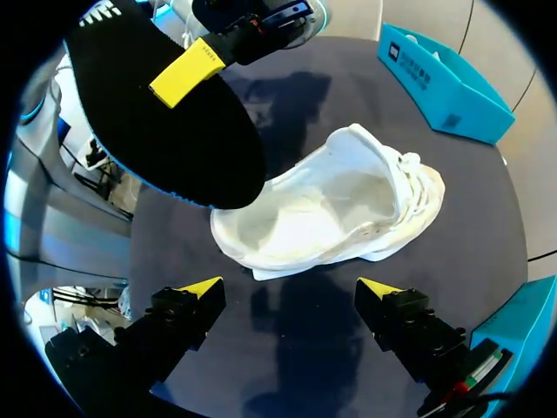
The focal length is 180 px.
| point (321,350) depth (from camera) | 186 mm. |
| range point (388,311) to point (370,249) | 114 mm. |
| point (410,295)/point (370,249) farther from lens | Point (370,249). |
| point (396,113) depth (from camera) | 291 mm. |
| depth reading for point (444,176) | 239 mm. |
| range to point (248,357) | 190 mm. |
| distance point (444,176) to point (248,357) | 430 mm. |
